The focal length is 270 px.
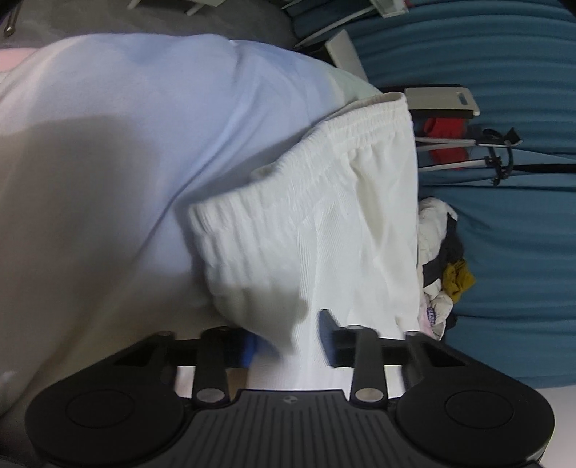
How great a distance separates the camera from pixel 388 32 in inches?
49.12

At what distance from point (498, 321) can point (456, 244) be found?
0.819m

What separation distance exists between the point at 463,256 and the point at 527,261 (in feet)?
1.741

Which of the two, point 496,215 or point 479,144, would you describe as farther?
point 496,215

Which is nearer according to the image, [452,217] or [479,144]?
[479,144]

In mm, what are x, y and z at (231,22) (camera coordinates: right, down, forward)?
(-290, -1074, 1047)

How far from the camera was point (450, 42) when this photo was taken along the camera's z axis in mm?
1075

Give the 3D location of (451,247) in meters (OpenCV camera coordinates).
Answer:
(0.913, 0.065, 1.331)

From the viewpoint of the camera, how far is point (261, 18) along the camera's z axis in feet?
4.032

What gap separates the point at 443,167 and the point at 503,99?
630mm

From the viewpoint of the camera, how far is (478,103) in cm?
114.7

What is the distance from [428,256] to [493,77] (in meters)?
1.144

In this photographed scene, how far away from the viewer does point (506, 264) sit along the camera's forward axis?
135.4 centimetres

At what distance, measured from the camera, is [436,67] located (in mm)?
1198

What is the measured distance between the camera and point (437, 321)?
1232 mm

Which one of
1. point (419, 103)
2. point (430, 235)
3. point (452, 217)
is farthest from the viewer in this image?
point (452, 217)

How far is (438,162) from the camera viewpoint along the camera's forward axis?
4.452ft
